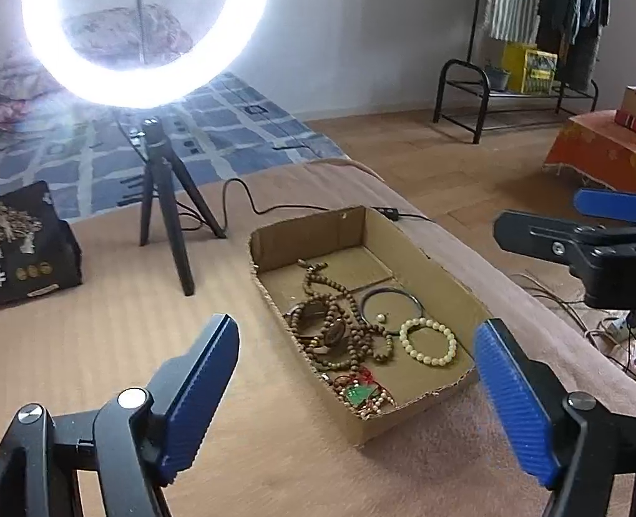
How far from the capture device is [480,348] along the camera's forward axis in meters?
0.110

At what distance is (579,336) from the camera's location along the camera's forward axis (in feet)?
1.291

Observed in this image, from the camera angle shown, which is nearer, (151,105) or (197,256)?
(151,105)

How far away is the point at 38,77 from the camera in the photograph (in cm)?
79.0

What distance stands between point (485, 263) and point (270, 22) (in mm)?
1510

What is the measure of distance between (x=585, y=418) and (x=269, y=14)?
5.914ft

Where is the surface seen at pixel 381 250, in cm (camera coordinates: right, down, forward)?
(8.1, -1.1, 48.5)

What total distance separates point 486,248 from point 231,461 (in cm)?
99.5

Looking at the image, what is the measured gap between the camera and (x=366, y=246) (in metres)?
0.512

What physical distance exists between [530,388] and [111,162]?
887 mm

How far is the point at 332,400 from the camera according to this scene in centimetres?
29.3

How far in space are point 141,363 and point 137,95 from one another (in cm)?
27.4

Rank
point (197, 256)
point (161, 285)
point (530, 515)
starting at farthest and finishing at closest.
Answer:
point (197, 256), point (161, 285), point (530, 515)

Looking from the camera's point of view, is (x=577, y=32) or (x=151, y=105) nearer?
(x=151, y=105)

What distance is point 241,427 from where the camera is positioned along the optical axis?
31.5 centimetres

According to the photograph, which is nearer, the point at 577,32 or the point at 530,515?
the point at 530,515

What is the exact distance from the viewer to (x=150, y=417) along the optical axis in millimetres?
77

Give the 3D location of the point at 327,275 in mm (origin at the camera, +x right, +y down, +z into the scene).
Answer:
(12, 21, 467)

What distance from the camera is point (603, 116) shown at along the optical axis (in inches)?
55.05

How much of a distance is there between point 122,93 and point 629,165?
1661 millimetres

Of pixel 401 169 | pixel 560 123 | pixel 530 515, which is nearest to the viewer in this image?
pixel 530 515

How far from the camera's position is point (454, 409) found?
32.8 centimetres

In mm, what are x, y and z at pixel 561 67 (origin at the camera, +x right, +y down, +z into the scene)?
(1545, -1200, 1868)
